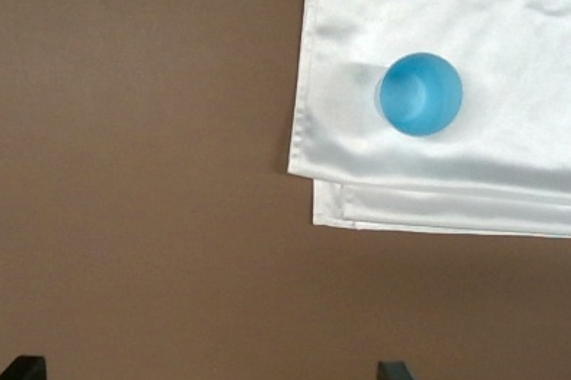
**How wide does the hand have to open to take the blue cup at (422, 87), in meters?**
0.078 meters

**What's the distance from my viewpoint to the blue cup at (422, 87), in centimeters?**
52.4 centimeters

